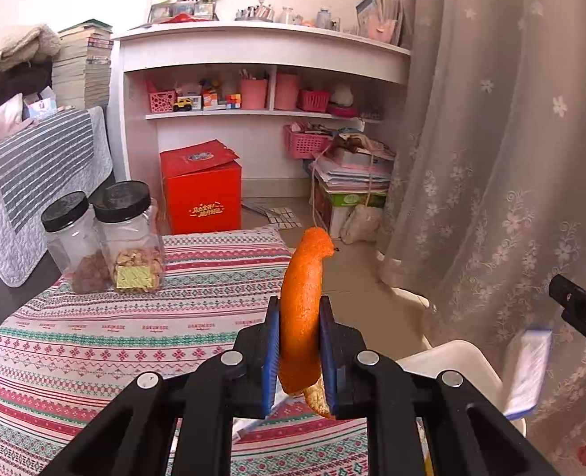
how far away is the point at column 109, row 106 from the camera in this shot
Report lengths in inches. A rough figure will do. Somewhere near 34 in.
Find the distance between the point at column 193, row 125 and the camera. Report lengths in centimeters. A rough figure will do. It's 106 cm away.
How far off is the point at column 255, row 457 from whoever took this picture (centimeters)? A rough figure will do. Maybe 22 cm.
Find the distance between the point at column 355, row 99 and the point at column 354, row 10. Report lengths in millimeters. The distance is about 475 mm.
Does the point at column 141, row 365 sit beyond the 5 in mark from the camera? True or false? true
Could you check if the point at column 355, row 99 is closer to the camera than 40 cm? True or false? false
